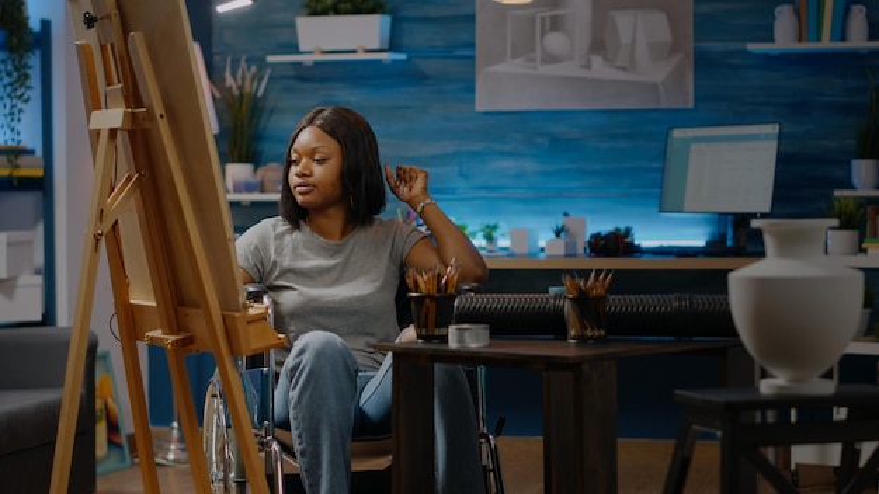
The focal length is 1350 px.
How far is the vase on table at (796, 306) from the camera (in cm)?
200.4
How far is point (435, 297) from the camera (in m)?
2.648
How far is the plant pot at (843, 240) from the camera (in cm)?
471.5
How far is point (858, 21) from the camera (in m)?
4.941
